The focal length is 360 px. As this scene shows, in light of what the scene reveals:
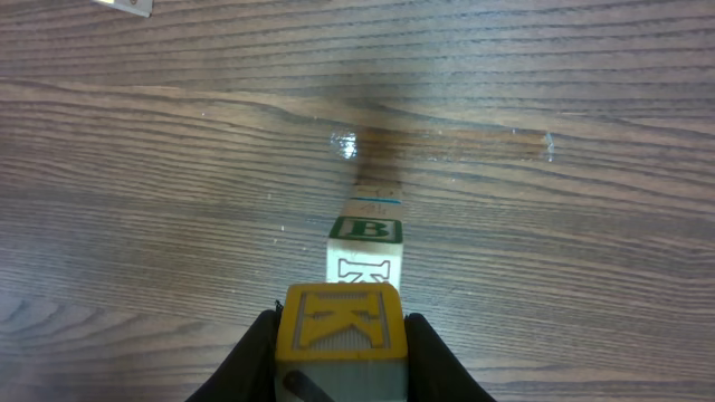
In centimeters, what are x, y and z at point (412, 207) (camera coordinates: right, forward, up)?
(3.7, 22.7, -0.5)

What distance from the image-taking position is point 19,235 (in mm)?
262

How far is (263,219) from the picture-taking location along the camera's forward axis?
24.0cm

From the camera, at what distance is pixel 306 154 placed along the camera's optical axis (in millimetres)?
225

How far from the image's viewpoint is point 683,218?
211mm

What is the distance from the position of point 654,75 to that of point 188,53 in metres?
0.264

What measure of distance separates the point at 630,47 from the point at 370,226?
0.173 m

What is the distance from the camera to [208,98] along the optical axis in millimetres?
223

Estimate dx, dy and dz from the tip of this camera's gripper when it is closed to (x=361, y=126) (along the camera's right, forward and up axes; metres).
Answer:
(0.005, 0.123, 0.078)

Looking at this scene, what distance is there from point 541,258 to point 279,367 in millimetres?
201

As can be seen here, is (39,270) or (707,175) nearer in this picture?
(707,175)

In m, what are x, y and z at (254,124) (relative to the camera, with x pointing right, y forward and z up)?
(-0.062, 0.224, 0.046)

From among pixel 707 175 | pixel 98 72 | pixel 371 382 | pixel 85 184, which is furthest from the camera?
pixel 85 184

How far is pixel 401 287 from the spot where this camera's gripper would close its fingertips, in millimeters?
152

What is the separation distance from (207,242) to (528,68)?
0.228 meters

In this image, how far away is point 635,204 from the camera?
0.212 metres

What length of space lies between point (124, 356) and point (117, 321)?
32 millimetres

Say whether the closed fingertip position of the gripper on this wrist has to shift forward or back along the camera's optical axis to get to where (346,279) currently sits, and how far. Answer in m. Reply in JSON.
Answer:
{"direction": "forward", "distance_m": 0.049}

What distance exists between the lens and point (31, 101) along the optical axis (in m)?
0.235

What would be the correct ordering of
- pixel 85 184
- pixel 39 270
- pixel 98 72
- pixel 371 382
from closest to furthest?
pixel 371 382 < pixel 98 72 < pixel 85 184 < pixel 39 270

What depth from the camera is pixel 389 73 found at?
0.683ft

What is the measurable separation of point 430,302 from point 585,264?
9.9cm

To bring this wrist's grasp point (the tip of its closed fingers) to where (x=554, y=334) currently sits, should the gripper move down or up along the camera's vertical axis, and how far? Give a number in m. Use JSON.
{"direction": "down", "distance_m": 0.055}

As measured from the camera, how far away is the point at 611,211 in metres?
0.215

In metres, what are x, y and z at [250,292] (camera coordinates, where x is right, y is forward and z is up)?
(-0.073, 0.254, -0.065)

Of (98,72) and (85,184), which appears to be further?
(85,184)

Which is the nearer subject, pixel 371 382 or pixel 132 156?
pixel 371 382
